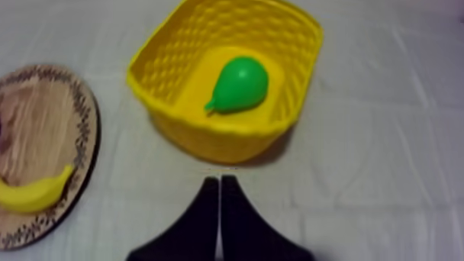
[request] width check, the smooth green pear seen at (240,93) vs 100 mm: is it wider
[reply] no
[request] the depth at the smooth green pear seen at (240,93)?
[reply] 14.4 in
